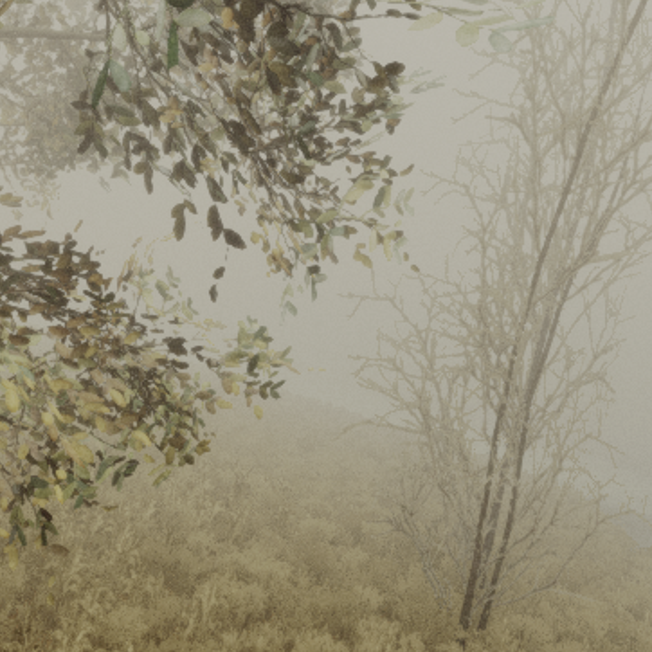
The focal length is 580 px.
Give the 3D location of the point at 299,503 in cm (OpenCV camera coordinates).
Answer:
(-60, 386, 1292)

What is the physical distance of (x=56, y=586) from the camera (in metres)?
6.59

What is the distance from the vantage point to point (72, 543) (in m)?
7.64

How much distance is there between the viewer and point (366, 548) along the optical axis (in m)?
11.1

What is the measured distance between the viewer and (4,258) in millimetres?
4287

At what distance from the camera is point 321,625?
7.71 metres

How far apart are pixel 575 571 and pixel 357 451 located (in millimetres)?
10017

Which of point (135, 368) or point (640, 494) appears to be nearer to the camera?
point (135, 368)

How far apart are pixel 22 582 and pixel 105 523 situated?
7.41 feet

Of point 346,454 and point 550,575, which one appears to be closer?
point 550,575

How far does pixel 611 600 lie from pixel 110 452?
10.3 m

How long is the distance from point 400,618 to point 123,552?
413 cm

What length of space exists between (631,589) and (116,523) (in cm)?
1028

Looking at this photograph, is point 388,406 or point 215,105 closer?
point 215,105

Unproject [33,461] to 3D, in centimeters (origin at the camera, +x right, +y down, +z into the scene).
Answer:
(-260, 119, 511)

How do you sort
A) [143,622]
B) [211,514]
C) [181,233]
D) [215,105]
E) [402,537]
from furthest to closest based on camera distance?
1. [402,537]
2. [211,514]
3. [215,105]
4. [143,622]
5. [181,233]

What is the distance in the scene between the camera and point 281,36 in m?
3.09

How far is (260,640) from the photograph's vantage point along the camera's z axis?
21.6 ft

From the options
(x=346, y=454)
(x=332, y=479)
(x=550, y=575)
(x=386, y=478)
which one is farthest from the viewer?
(x=346, y=454)

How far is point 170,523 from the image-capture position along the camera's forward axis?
892 centimetres

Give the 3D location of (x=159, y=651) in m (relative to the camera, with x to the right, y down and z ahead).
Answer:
(-1.58, 3.03, 5.56)

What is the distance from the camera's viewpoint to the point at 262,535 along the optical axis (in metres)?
10.0
